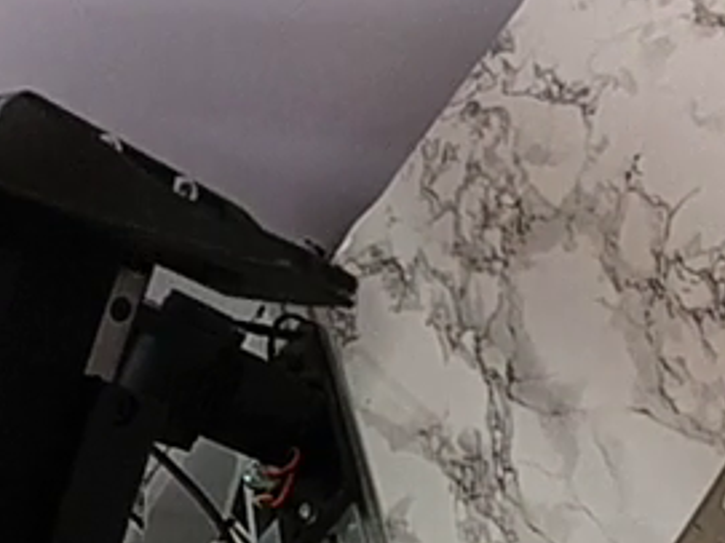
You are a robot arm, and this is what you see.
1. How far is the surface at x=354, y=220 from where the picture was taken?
76.7 cm
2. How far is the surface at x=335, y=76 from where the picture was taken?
71.3 cm
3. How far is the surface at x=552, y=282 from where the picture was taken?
44.9 cm
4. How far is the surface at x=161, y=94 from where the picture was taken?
69.9 cm
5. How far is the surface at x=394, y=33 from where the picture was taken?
70.2 cm
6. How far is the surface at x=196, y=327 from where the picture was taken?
53.1 cm
